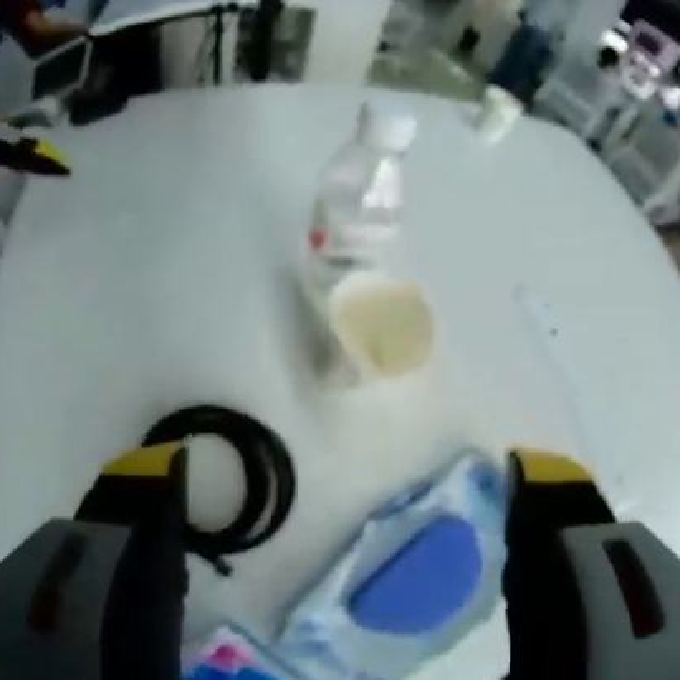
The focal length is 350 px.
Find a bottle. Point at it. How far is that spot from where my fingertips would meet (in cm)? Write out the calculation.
Where the fingertips would meet: pixel (370, 440), depth ≈ 12.8 cm
Bottle: pixel (354, 220), depth ≈ 20.7 cm
Ahead = object depth − fingertip depth = 20.7 − 12.8 = 7.9 cm
Right of the fingertips ≈ -0.3 cm
Down from the fingertips ≈ -10.1 cm
Distance = √(ahead² + right² + down²) = √(7.9² + (-0.3)² + (-10.1)²) = 12.8 cm
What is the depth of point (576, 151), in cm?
67.6
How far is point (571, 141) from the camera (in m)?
0.71
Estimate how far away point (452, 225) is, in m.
0.40
